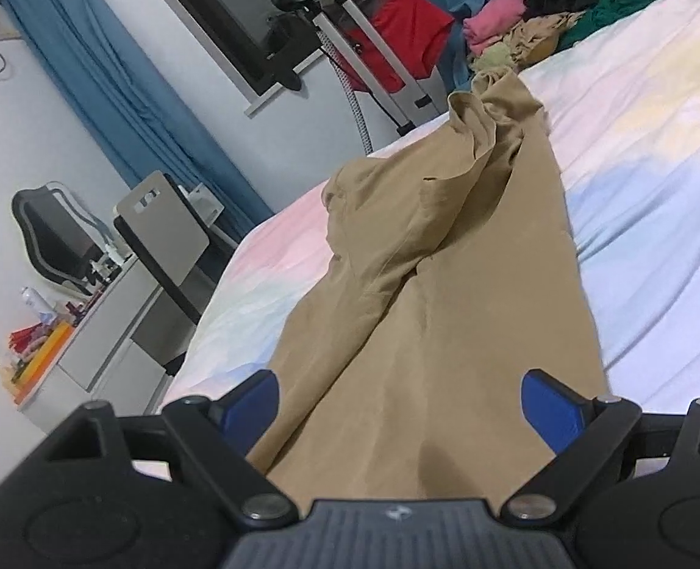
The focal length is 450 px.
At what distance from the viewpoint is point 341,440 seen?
1.003 feet

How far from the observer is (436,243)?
1.255 ft

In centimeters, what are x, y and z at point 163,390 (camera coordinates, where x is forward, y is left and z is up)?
(136.0, 61.0, -34.3)

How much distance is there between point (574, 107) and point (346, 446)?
0.41 meters

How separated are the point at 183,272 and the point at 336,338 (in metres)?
1.26

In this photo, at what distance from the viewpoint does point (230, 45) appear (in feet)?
5.79

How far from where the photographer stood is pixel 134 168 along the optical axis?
197.4 cm

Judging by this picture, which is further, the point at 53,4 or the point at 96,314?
the point at 53,4

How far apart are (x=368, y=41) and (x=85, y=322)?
1.22m

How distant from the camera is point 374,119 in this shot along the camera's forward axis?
1.74 metres

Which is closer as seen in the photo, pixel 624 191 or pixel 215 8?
pixel 624 191

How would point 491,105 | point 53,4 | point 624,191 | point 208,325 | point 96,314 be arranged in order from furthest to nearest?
point 53,4, point 96,314, point 208,325, point 491,105, point 624,191

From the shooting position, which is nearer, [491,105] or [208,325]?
[491,105]

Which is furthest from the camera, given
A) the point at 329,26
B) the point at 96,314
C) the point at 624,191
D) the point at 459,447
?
the point at 96,314

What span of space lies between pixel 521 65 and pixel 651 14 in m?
0.73

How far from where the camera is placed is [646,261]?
0.24 meters

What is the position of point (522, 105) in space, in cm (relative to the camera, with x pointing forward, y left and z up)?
(42.8, -18.0, 19.0)

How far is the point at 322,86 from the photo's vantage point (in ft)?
5.61

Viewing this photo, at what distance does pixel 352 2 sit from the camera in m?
1.14

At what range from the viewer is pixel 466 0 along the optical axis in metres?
1.29

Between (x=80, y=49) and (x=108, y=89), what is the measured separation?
10.64 inches

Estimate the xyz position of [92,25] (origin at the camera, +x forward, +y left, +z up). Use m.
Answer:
(1.554, 1.203, 1.132)

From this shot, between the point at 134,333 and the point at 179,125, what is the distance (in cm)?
94.9
